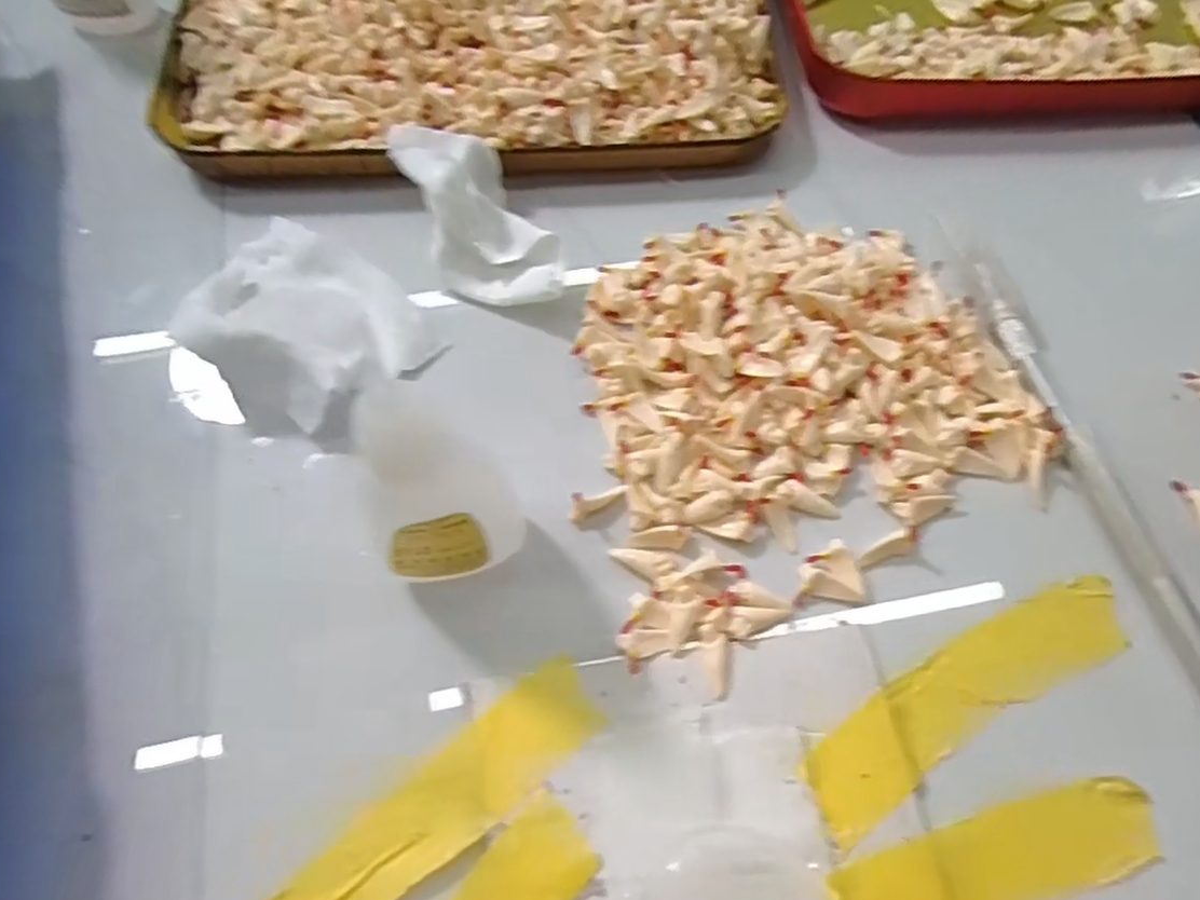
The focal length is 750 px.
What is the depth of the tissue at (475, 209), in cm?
21.9
